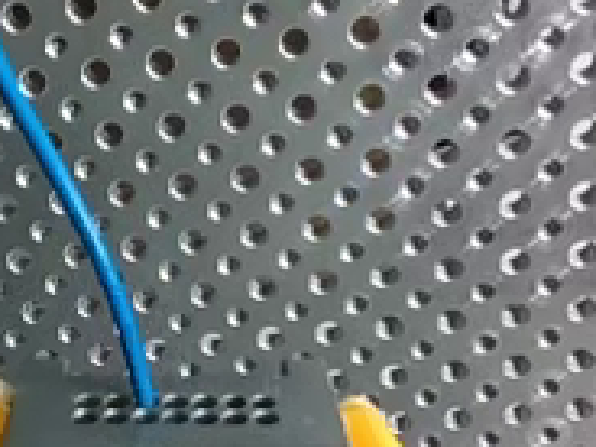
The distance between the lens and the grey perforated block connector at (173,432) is 12.4 centimeters.
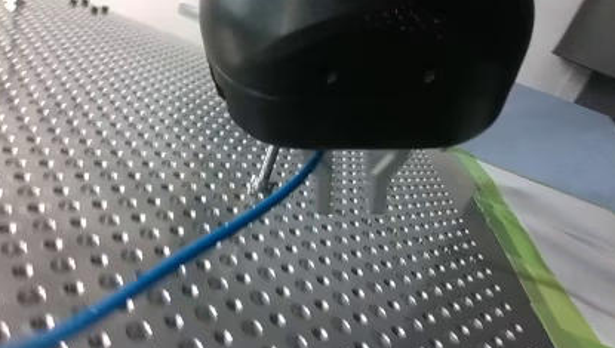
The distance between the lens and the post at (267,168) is 30.8 centimeters.
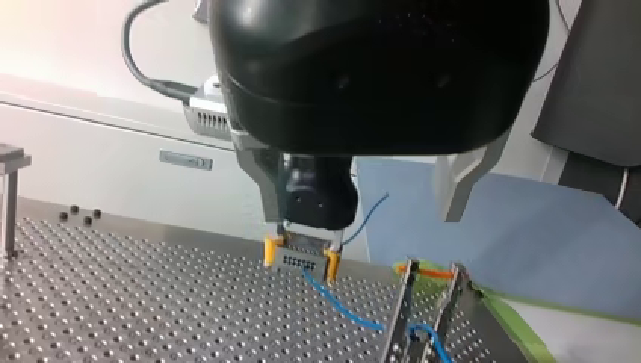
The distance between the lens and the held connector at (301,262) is 37.0 centimeters.
